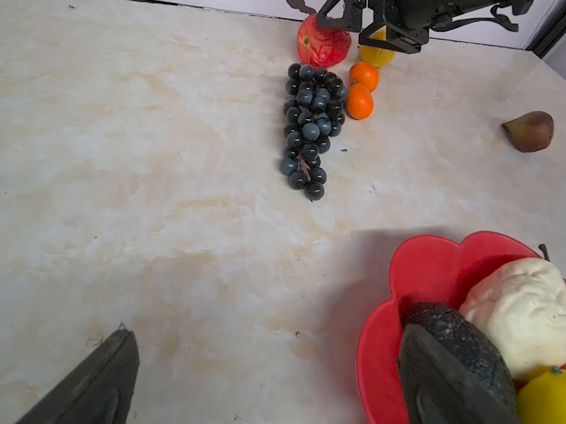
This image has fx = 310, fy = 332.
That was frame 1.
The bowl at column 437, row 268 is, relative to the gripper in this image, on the right.
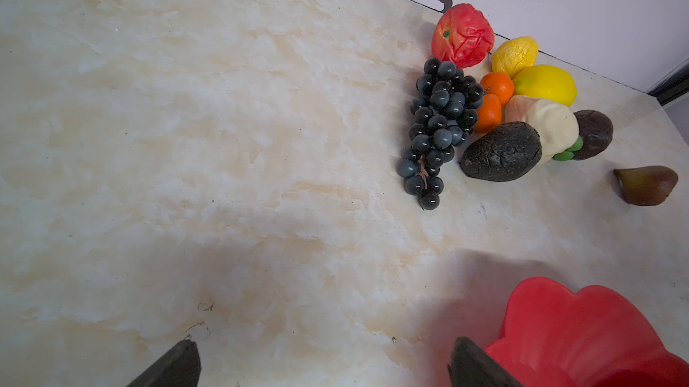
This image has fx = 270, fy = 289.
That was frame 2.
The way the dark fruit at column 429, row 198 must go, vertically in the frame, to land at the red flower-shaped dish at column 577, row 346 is down.
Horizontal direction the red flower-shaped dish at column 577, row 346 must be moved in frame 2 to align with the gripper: left.
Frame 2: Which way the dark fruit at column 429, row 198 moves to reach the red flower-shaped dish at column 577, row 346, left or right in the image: right.
